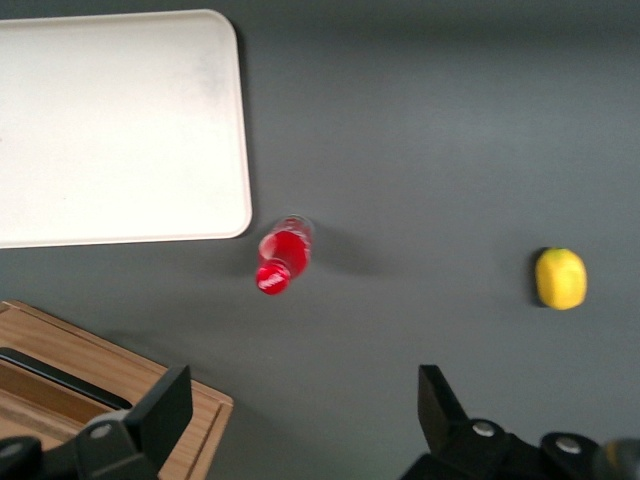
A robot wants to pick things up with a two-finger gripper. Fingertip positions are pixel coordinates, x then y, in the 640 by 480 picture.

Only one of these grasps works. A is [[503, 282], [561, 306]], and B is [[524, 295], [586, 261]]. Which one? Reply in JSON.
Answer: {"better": "B", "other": "slips"}

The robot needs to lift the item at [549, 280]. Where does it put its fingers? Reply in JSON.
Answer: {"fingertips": [[532, 303], [579, 251]]}

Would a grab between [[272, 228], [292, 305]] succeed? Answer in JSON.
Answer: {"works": true}

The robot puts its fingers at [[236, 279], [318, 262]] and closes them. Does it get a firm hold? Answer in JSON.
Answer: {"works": true}

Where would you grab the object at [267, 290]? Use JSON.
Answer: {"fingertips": [[254, 249], [309, 272]]}

